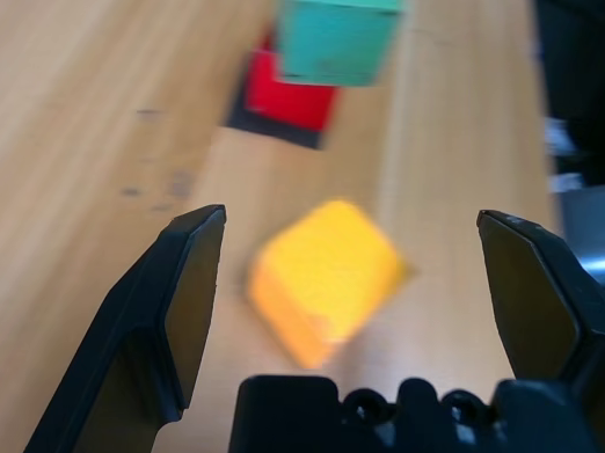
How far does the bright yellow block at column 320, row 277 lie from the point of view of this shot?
14.1 centimeters

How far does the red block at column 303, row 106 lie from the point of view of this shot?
21.3 centimeters

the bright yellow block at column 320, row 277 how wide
5.3 centimeters

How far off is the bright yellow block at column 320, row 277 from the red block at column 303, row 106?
10.0 centimeters

